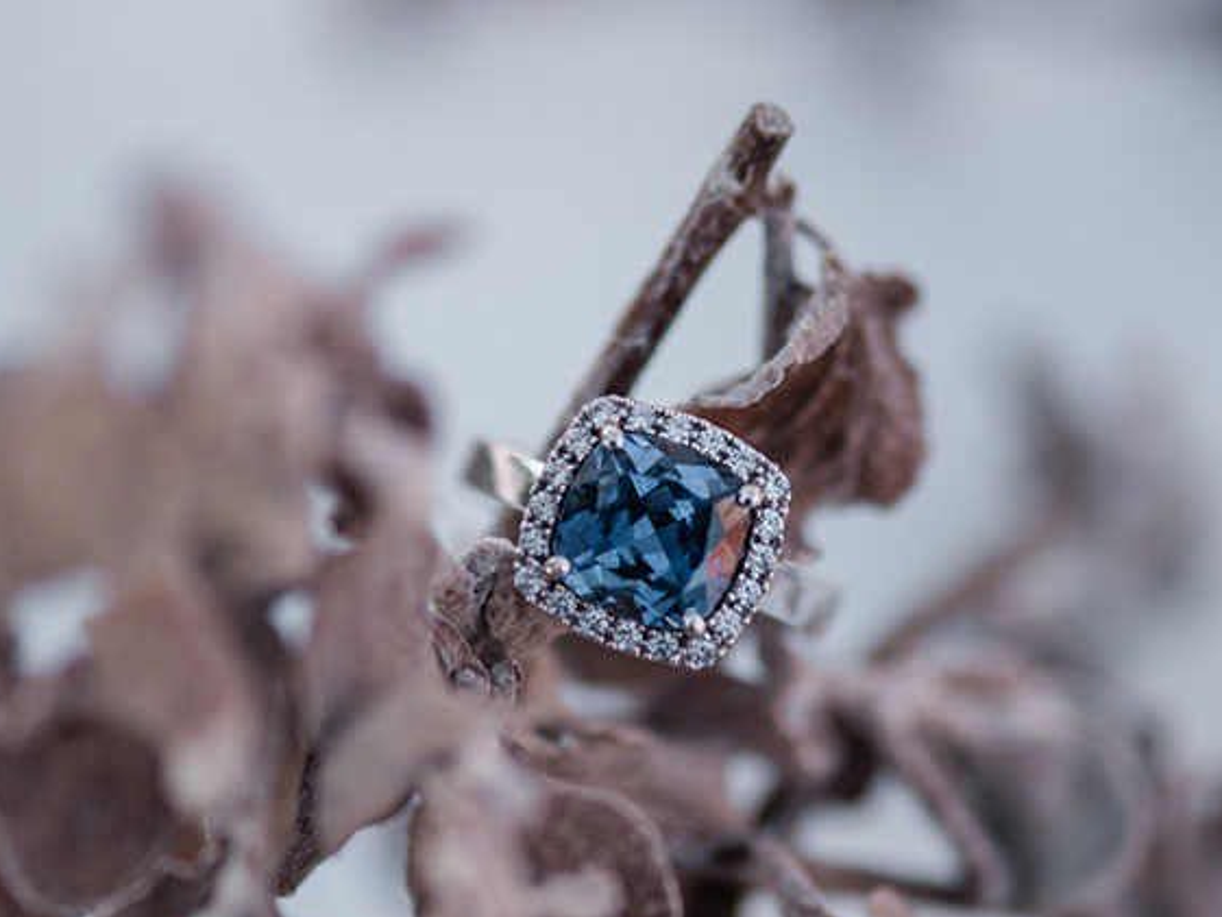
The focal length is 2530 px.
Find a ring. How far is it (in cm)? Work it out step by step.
Location: (652, 532)
Edge pixels: (473, 454), (831, 610)
Span in the image = √((831 − 473)² + (610 − 454)²) = 391 px
True span ≈ 1.6 cm
Depth = focal length × true span ÷ span in the image = 2530 × 1.6 ÷ 391 = 10.4 cm
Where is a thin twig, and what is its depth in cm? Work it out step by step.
Location: (689, 253)
Edge pixels: (558, 436), (780, 114)
Span in the image = √((780 − 558)² + (436 − 114)²) = 391 px
True span ≈ 1.7 cm
Depth = focal length × true span ÷ span in the image = 2530 × 1.7 ÷ 391 = 11.0 cm
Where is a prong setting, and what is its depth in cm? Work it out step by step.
Location: (621, 624)
Edge pixels: (545, 462), (756, 604)
Span in the image = √((756 − 545)² + (604 − 462)²) = 254 px
True span ≈ 1.1 cm
Depth = focal length × true span ÷ span in the image = 2530 × 1.1 ÷ 254 = 11.0 cm
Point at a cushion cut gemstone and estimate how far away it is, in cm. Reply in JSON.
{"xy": [652, 530], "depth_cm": 10.5}
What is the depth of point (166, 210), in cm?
8.8
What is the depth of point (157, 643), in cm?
8.5
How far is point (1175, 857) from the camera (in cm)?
15.4
